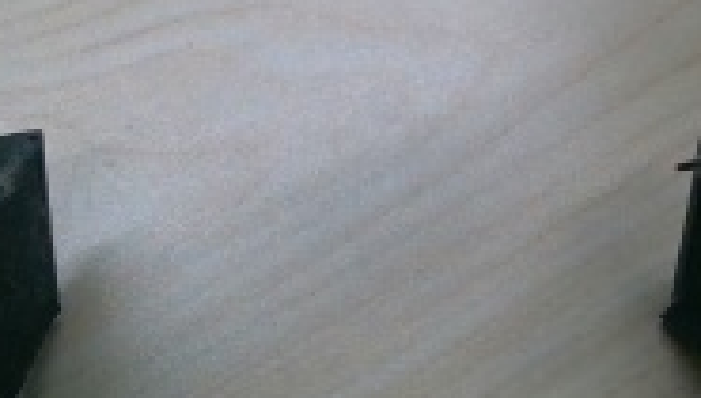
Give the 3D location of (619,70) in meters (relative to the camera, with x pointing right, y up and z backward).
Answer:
(0.038, 0.019, -0.119)

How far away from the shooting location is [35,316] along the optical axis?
0.090m

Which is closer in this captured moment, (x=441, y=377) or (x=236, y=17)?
(x=441, y=377)

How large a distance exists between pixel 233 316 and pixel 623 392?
0.047m

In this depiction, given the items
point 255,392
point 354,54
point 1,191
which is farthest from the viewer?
point 354,54

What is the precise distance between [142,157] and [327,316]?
33 millimetres

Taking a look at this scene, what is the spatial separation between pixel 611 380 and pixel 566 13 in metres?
0.054

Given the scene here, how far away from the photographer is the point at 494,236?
0.108m

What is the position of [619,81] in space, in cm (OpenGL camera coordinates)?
(3.8, 1.7, -11.8)

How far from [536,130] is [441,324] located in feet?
0.101

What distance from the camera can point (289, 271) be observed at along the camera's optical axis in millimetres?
104

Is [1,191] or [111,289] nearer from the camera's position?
[1,191]

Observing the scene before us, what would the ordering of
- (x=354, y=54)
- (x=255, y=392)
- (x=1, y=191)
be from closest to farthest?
1. (x=1, y=191)
2. (x=255, y=392)
3. (x=354, y=54)

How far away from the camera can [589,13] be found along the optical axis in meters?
0.123

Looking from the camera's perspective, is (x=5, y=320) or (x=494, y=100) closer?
(x=5, y=320)

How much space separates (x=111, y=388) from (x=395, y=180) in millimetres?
44

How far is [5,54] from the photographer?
116 mm

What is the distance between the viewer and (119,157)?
0.110 meters

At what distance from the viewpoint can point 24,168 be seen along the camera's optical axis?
0.083 meters

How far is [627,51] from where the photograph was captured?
121 millimetres

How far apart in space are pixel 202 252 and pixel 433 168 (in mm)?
32

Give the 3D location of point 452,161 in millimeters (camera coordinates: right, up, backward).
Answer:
(14, 5, -112)

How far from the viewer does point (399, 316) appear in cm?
10.3
